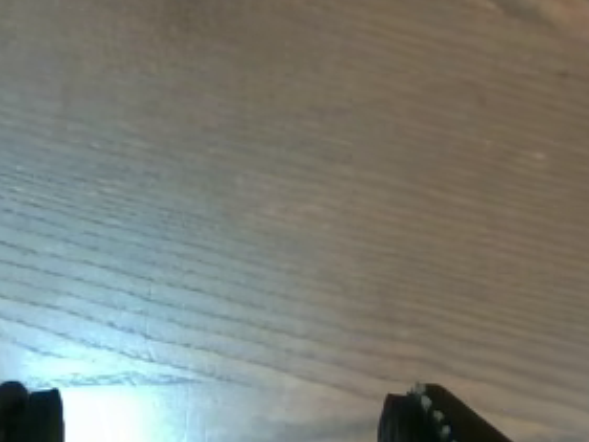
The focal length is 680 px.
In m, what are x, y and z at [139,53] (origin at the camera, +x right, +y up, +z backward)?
(-0.059, 0.064, -0.253)

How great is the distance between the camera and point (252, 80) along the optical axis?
0.876 feet

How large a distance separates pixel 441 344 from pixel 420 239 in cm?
5.2

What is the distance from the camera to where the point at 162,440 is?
0.978 feet

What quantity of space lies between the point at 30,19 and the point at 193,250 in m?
0.110

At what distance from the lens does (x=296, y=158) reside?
0.280 metres

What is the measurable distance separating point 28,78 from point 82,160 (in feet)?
0.121

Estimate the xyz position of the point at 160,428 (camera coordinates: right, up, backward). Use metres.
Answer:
(-0.059, -0.090, -0.296)

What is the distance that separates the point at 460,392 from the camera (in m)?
0.330

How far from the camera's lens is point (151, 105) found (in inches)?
10.21

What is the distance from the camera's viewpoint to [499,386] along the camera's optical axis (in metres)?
0.335

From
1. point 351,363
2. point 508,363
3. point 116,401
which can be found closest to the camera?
point 116,401

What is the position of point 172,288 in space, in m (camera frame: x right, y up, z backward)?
(-0.051, -0.028, -0.281)

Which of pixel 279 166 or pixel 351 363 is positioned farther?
pixel 351 363

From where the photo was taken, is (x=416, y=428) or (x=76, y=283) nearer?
(x=416, y=428)

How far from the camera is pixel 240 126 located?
0.271 metres

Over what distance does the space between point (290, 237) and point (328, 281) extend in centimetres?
2.7

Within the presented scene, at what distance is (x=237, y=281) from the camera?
0.288 metres

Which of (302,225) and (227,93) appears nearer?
(227,93)

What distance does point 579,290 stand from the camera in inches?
13.08

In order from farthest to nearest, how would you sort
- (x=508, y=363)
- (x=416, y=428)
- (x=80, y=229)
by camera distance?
(x=508, y=363) > (x=80, y=229) > (x=416, y=428)

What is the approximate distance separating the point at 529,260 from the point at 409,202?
0.218 ft

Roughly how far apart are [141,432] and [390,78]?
18.4 centimetres
